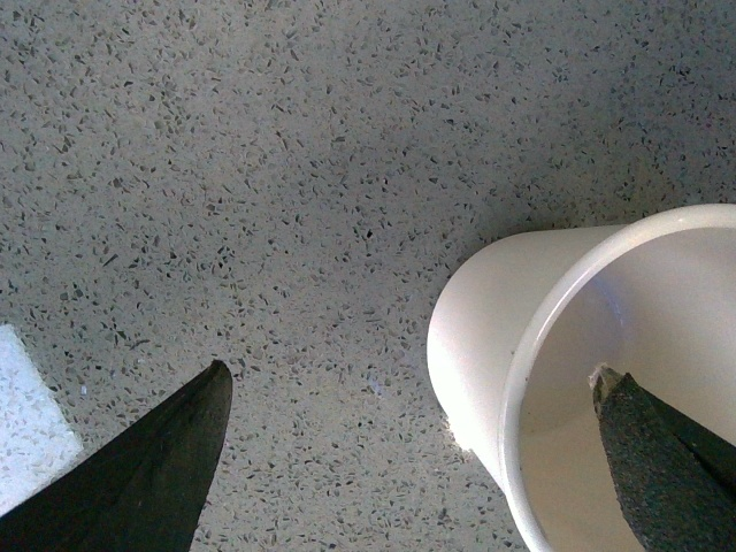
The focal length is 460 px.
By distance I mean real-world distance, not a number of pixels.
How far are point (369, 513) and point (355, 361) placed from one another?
60mm

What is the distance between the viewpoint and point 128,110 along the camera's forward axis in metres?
0.158

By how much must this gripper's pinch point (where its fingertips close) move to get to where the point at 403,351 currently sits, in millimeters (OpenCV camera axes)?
(4, 4, 70)

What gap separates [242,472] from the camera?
168 millimetres

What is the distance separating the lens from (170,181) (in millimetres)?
160

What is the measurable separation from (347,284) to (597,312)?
97 mm

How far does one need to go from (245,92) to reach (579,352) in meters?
0.158

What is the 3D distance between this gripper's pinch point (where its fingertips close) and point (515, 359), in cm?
2.5

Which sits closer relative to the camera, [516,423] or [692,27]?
[516,423]

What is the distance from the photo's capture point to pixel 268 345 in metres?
0.166

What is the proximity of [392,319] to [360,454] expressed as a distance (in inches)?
2.07

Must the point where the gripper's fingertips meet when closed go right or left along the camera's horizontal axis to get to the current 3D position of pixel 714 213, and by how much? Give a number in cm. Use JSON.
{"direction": "right", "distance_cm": 6.0}

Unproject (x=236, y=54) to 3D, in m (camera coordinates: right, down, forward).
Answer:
(-0.046, -0.080, 0.160)

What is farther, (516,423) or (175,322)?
(175,322)

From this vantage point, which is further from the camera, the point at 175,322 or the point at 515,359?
the point at 175,322

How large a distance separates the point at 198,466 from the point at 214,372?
0.018 metres

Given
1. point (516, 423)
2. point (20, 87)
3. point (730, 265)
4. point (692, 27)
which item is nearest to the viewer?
point (516, 423)

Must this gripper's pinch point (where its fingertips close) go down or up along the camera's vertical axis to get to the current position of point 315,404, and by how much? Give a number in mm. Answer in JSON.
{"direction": "down", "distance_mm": 24}

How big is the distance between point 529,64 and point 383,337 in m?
0.116

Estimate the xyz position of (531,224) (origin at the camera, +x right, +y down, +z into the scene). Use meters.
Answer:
(0.063, -0.022, 0.177)

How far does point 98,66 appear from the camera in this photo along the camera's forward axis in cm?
15.6

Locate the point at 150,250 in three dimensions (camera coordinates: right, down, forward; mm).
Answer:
(-76, -11, 160)

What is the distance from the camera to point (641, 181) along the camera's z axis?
182mm

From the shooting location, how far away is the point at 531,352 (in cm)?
8.7

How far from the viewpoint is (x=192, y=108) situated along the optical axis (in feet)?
0.523

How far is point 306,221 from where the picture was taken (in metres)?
0.165

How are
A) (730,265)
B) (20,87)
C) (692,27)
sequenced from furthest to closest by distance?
(692,27), (20,87), (730,265)
